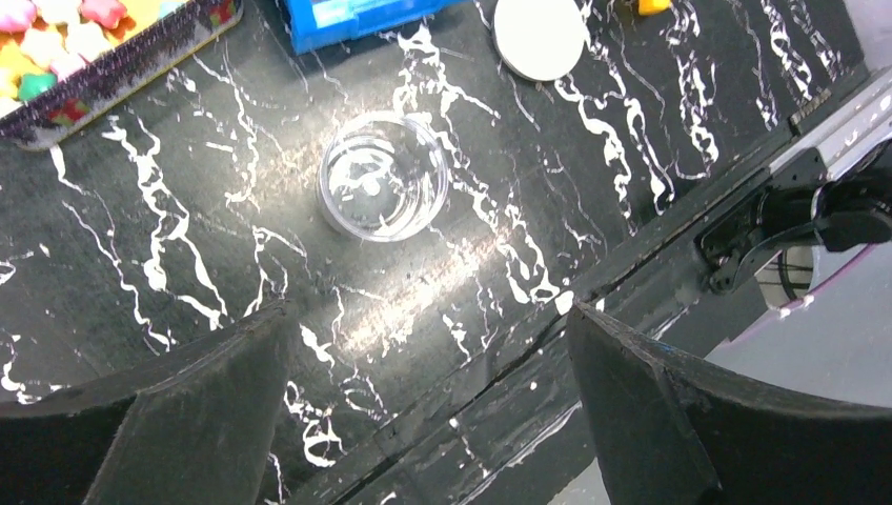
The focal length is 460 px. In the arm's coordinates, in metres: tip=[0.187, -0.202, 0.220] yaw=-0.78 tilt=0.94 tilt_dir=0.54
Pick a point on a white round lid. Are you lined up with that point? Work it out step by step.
White round lid: pixel (536, 25)
Going straight down, the gripper lands at: (346, 285)
Offset right in the picture ≈ 0.159 m
Offset up in the picture ≈ 0.220 m
Picture right, in the arm's axes = (cos(yaw), sin(yaw)) = (cos(-0.78), sin(-0.78)) = (0.711, -0.703)
Picture up, in the arm's axes = (-sin(yaw), cos(yaw)) = (0.703, 0.711)
Move = offset right * picture right + offset up * picture up = 0.159 * (0.711, -0.703) + 0.220 * (0.703, 0.711) = (0.268, 0.045) m
New position = tip + move = (0.187, -0.202) + (0.268, 0.045) = (0.455, -0.157) m
Length of the move = sqrt(0.268^2 + 0.045^2) = 0.272 m
Lined up (within 0.02 m)? 0.272 >= 0.02, so no
